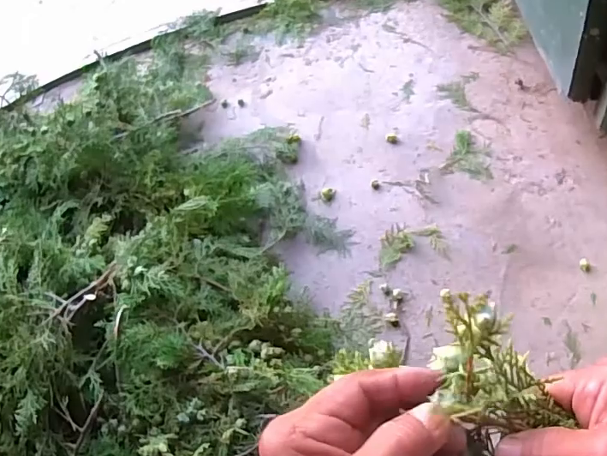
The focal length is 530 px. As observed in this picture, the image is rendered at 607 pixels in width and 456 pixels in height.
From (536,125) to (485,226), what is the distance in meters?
0.223

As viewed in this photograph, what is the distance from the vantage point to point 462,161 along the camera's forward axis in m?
0.838

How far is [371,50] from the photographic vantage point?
3.209ft

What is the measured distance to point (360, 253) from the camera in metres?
0.805

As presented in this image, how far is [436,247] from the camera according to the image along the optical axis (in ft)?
2.551

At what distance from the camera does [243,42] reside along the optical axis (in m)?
1.079

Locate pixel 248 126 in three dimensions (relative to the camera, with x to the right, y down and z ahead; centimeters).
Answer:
(-10.7, -18.7, 96.5)

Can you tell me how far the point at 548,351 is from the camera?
2.211 feet

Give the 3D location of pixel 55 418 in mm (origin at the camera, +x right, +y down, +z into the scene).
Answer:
(-352, 229, 626)

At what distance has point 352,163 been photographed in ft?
2.870

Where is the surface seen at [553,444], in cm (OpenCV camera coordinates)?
(11.1, 9.8, 20.5)

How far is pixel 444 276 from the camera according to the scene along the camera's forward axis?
2.491 feet

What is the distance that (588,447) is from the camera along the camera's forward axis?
0.188 meters
